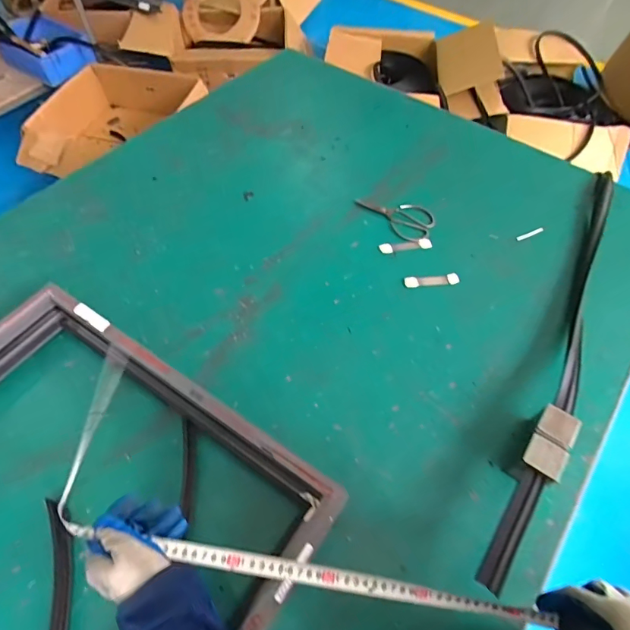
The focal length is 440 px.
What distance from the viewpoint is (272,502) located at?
65.3cm

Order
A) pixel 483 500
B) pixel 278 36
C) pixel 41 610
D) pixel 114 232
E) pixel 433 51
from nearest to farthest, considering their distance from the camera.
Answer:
pixel 41 610
pixel 483 500
pixel 114 232
pixel 433 51
pixel 278 36

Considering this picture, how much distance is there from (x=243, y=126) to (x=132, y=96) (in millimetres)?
1480

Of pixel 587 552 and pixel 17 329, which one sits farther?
pixel 587 552

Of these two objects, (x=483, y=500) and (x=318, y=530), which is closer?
(x=318, y=530)

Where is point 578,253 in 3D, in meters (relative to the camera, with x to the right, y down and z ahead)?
(0.524, -0.121, 0.871)

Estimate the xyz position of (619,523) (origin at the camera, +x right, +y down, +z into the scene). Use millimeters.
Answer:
(971, 664, 1397)

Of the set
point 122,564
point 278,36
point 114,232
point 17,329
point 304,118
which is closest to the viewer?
point 122,564

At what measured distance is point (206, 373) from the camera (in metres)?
0.77

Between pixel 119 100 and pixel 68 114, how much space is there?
28.5 centimetres

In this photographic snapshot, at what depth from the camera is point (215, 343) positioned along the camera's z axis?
80.0cm

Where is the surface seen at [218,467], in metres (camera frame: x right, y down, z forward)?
(-0.149, 0.235, 0.677)

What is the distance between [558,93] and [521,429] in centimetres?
192.6

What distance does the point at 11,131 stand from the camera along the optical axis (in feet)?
6.81

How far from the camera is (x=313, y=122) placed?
1.16 metres

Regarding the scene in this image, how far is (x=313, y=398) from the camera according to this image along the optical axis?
748mm

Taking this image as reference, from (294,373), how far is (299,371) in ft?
0.03

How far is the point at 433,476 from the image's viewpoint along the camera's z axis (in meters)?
0.69

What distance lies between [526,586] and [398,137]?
2.980 ft

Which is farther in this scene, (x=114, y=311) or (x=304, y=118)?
(x=304, y=118)

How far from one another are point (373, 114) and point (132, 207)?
0.65 meters

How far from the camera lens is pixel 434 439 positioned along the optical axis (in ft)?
2.32

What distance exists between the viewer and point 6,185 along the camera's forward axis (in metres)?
2.13
